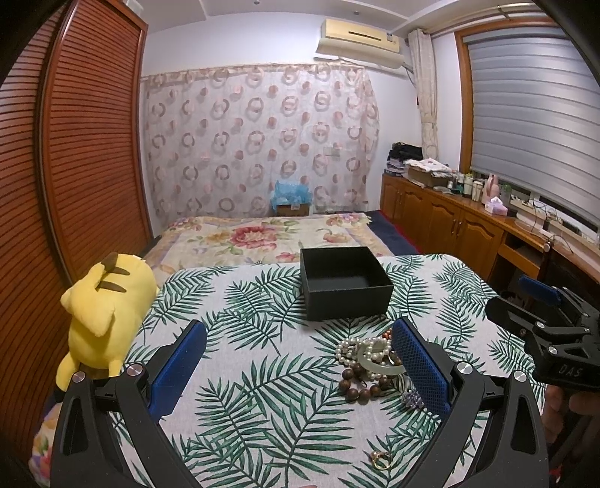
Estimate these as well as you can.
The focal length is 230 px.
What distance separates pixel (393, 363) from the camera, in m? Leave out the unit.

0.228

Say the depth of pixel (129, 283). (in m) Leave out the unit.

0.532

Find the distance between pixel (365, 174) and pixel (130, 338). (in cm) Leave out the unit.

229.7

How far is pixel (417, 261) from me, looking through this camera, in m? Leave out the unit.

0.479

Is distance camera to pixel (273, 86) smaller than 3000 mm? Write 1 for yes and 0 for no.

1

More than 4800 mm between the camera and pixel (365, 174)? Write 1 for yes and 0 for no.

0

